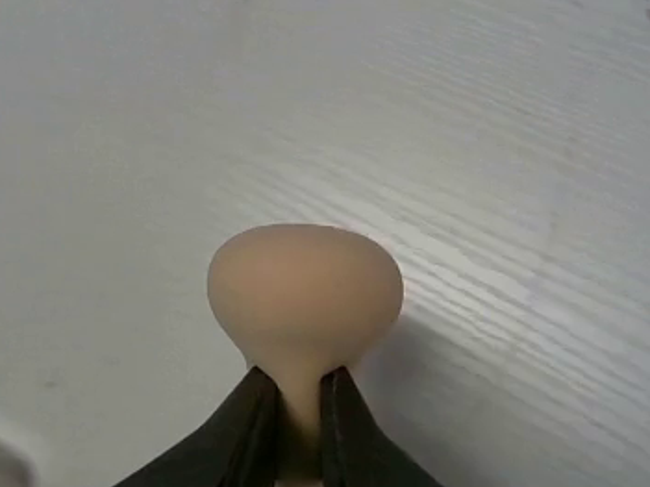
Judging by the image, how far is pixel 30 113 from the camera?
0.250 meters

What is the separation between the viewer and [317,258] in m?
0.131

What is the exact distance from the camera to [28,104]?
0.823 feet

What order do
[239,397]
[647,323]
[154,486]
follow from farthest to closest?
[647,323], [239,397], [154,486]

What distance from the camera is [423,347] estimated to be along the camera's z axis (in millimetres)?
210

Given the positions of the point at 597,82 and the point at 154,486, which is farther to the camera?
the point at 597,82

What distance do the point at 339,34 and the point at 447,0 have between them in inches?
1.35

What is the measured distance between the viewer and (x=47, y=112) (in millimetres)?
249

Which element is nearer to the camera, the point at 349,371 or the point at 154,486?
the point at 154,486

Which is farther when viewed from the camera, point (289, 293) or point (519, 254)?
point (519, 254)

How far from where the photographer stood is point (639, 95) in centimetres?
21.1

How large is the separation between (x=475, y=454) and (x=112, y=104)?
0.161 meters

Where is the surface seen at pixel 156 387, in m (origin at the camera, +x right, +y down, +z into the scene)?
(-0.053, 0.045, 0.224)

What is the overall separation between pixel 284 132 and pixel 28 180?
0.089 metres

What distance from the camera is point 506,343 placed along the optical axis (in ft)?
0.674

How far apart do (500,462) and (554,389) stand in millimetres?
25

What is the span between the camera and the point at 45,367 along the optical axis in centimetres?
23.3

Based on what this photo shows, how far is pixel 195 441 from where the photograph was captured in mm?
101

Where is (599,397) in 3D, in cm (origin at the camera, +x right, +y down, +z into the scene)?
(7.6, 4.3, 19.8)

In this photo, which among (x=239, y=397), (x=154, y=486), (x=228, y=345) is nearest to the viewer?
(x=154, y=486)

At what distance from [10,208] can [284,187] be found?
3.74 inches

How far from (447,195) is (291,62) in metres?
0.066

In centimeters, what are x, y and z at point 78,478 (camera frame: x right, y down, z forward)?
(-7.8, 7.4, 22.4)
